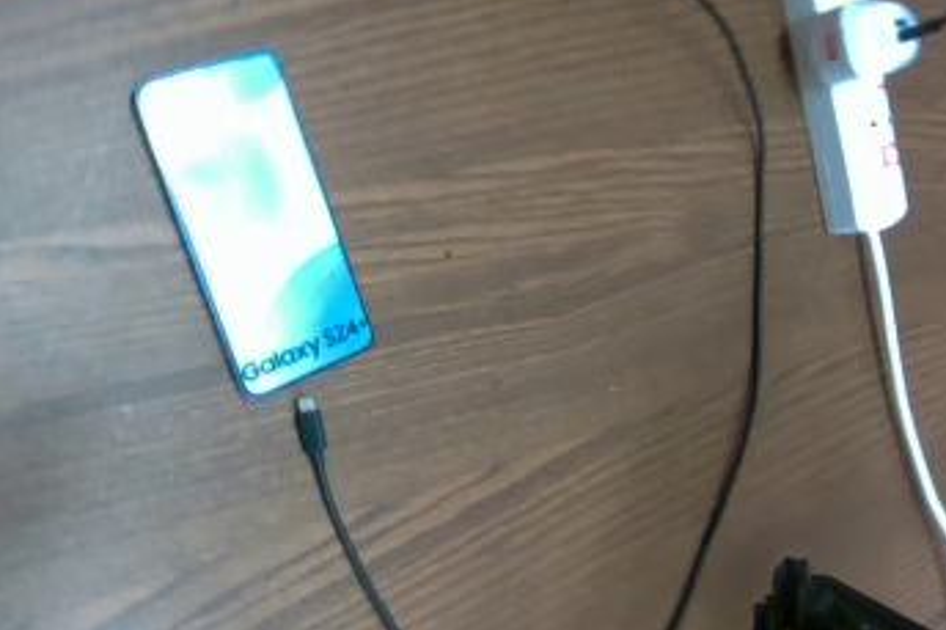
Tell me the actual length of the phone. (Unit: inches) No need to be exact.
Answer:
I'd say 6 inches.
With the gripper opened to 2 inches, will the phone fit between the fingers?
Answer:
No.
